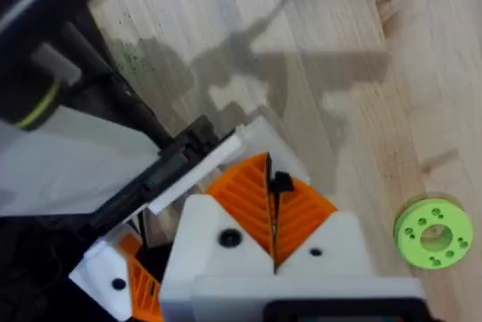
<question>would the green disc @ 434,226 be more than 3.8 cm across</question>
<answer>yes</answer>
